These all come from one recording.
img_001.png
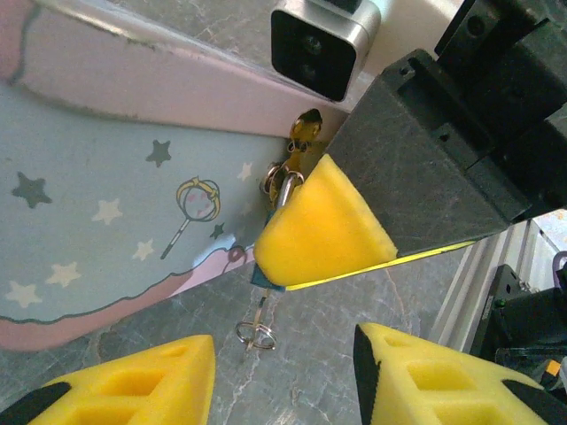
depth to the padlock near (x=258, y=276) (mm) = 108
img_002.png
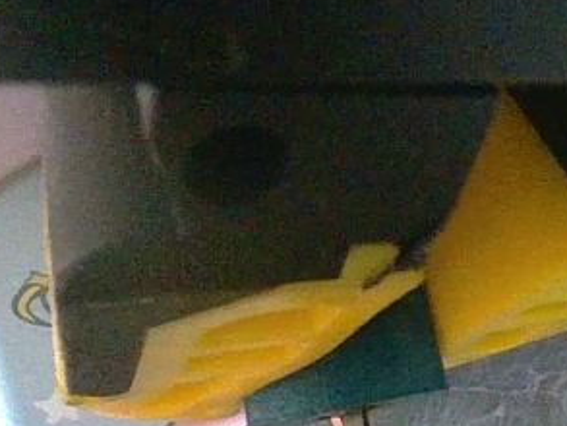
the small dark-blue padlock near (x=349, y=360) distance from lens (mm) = 90
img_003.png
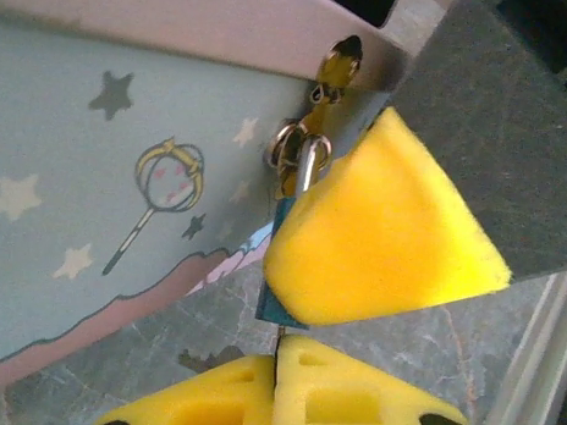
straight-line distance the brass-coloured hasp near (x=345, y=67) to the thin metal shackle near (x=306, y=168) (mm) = 26
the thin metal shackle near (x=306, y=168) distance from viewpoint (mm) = 99
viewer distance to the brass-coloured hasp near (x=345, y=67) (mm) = 106
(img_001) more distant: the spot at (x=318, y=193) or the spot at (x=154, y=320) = spot at (x=154, y=320)
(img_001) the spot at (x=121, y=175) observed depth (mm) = 73
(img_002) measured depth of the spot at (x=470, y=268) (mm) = 86
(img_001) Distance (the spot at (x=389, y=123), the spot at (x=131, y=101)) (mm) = 69
